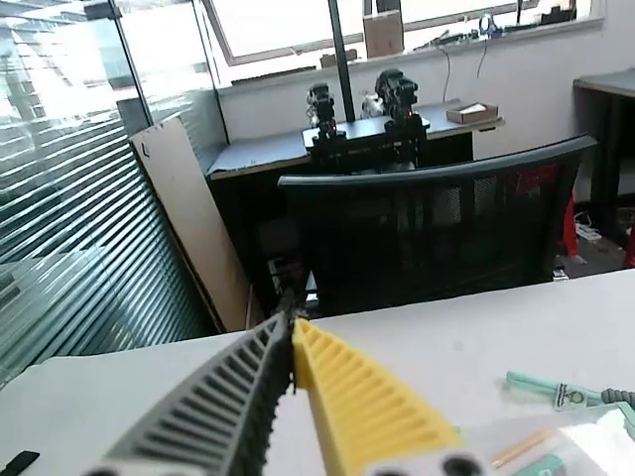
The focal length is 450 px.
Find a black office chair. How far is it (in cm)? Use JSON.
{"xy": [437, 233], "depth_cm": 75.2}
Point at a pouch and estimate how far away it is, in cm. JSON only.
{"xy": [571, 436], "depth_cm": 42.3}
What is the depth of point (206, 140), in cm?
179.9
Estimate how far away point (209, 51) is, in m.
2.083
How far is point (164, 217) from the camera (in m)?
1.178
